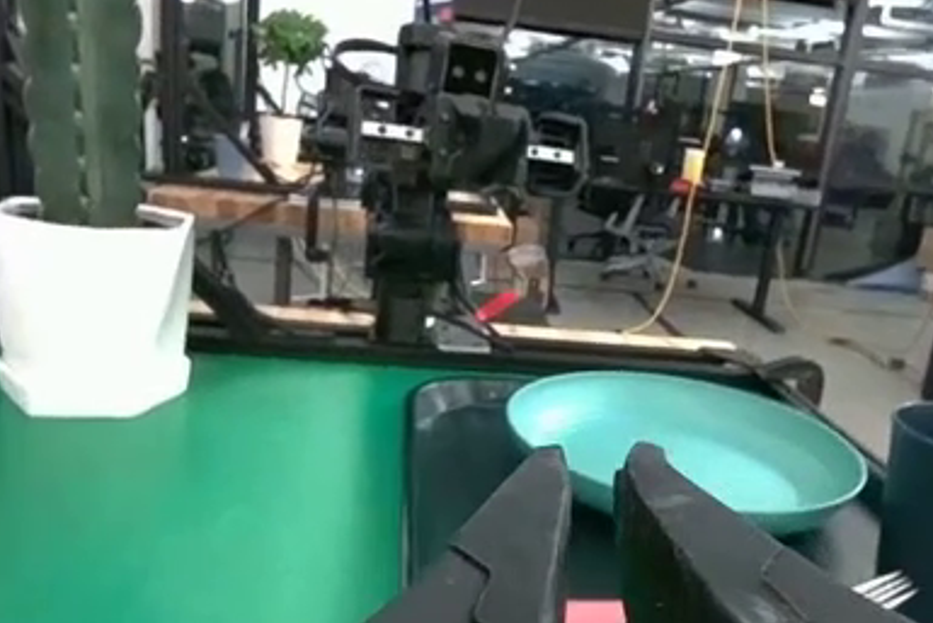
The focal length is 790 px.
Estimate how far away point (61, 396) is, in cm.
55.8
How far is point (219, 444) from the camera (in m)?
0.55
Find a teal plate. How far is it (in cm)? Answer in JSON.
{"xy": [745, 444], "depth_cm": 62.1}
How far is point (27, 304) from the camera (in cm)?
53.6
